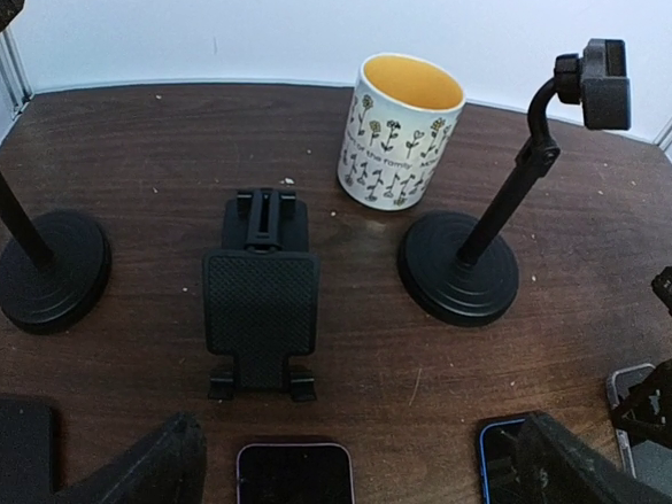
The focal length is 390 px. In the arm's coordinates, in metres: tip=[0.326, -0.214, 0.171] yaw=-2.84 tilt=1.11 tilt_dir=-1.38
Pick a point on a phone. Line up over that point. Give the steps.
Phone: pixel (277, 474)
Spot straight below the gripper: (310, 474)
Gap right in the image ≈ -0.021 m
Gap up in the image ≈ -0.002 m
Image right, in the arm's axes = (cos(yaw), sin(yaw)) = (cos(-2.84), sin(-2.84)) = (-0.955, -0.297)
Image up, in the arm's axes = (-sin(yaw), cos(yaw)) = (0.297, -0.955)
Move = gap right · image right + gap up · image up = -0.021 · (-0.955, -0.297) + (-0.002) · (0.297, -0.955) = (0.019, 0.008) m
Target = tip + move = (0.326, -0.214) + (0.019, 0.008) = (0.345, -0.206) m
Length of the move = √(0.019² + 0.008²) = 0.021 m
Lined up before moving (within 0.02 m)? 0.021 ≥ 0.02, so no
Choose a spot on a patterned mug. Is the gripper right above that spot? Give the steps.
Patterned mug: pixel (429, 95)
Spot straight below the gripper: (310, 474)
Gap right in the image ≈ 0.072 m
Gap up in the image ≈ 0.285 m
Image right, in the arm's axes = (cos(yaw), sin(yaw)) = (cos(-2.84), sin(-2.84)) = (-0.955, -0.297)
Image up, in the arm's axes = (-sin(yaw), cos(yaw)) = (0.297, -0.955)
Move = gap right · image right + gap up · image up = 0.072 · (-0.955, -0.297) + 0.285 · (0.297, -0.955) = (0.016, -0.294) m
Target = tip + move = (0.326, -0.214) + (0.016, -0.294) = (0.342, -0.508) m
Length of the move = √(0.016² + (-0.294)²) = 0.294 m
Lined up (within 0.02 m)? 0.294 ≥ 0.02, so no
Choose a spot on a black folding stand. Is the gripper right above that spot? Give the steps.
Black folding stand: pixel (461, 277)
Spot straight below the gripper: (310, 474)
Gap right in the image ≈ 0.111 m
Gap up in the image ≈ 0.153 m
Image right, in the arm's axes = (cos(yaw), sin(yaw)) = (cos(-2.84), sin(-2.84)) = (-0.955, -0.297)
Image up, in the arm's axes = (-sin(yaw), cos(yaw)) = (0.297, -0.955)
Move = gap right · image right + gap up · image up = 0.111 · (-0.955, -0.297) + 0.153 · (0.297, -0.955) = (-0.061, -0.179) m
Target = tip + move = (0.326, -0.214) + (-0.061, -0.179) = (0.265, -0.393) m
Length of the move = √((-0.061)² + (-0.179)²) = 0.189 m
Lined up (within 0.02 m)? 0.189 ≥ 0.02, so no
